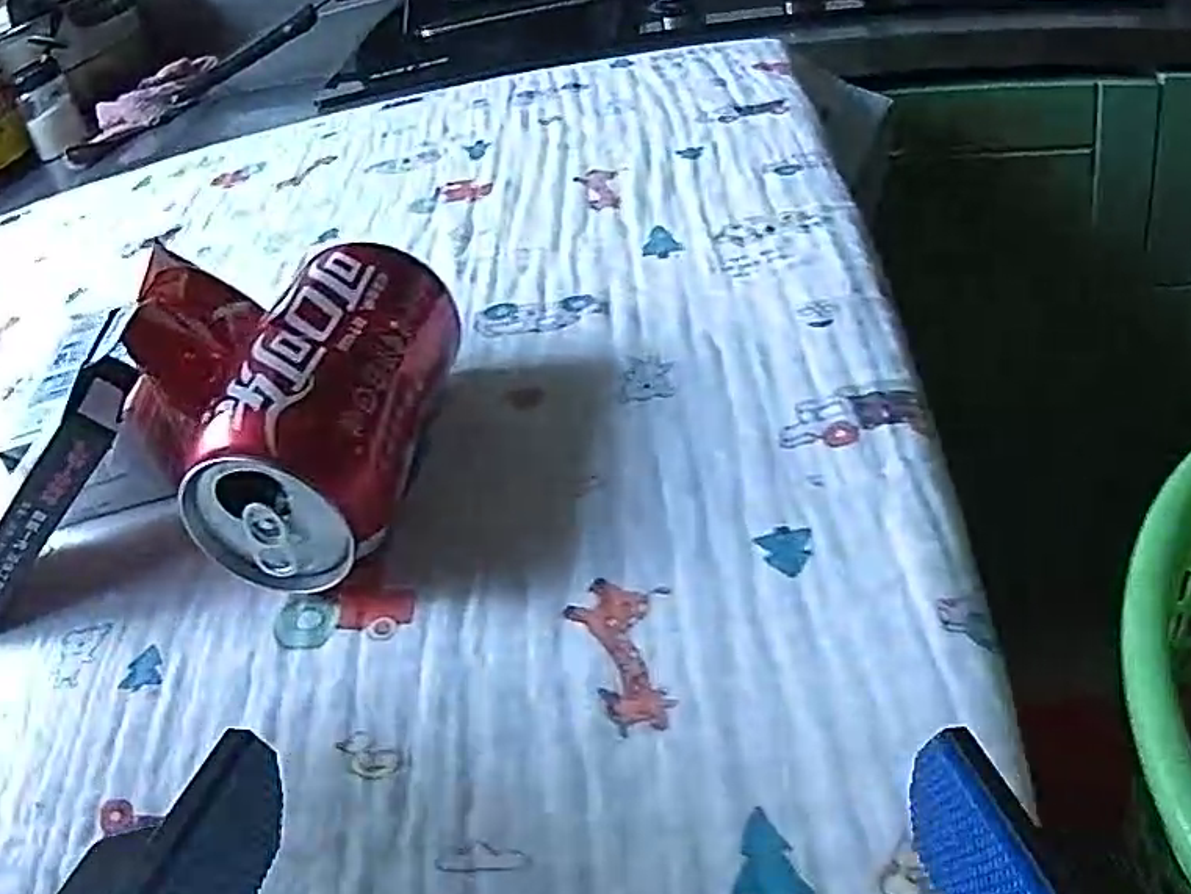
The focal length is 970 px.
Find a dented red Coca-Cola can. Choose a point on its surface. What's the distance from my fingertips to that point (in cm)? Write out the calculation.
Where the fingertips would meet: pixel (596, 755), depth ≈ 12.9 cm
Dented red Coca-Cola can: pixel (309, 437), depth ≈ 25.2 cm
Forward = object depth - fingertip depth = 25.2 - 12.9 = 12.3 cm
Right of the fingertips ≈ -7.6 cm
Down from the fingertips ≈ -5.1 cm
Total distance = sqrt(forward^2 + right^2 + down^2) = sqrt(12.3^2 + (-7.6)^2 + (-5.1)^2) = 15.3 cm
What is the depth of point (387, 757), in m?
0.23
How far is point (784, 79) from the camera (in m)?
0.55
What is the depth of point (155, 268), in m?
0.33
